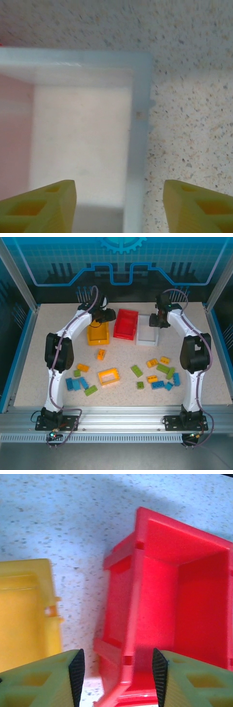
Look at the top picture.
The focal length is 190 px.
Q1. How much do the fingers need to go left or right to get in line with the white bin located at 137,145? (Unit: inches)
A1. right: 0.4 inches

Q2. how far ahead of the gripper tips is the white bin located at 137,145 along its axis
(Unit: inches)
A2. around 0.8 inches

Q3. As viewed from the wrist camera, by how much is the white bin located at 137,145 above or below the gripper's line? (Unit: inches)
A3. up: 0.4 inches

